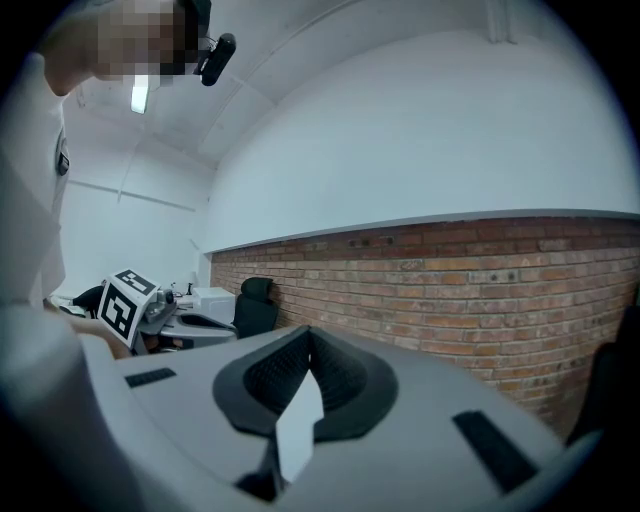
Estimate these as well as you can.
Relative to the camera, pixel (199, 206) is deeper than pixel (393, 262) by 145.6 cm.
From the lens, pixel (435, 281) is about 53.6 cm away.
In this image, the depth of pixel (194, 135) is roughly 154.7 cm.
Between pixel (334, 264) and pixel (208, 232), the one more in the foreground is pixel (334, 264).
The estimated depth of pixel (333, 248) from the camera is 86.2 cm.
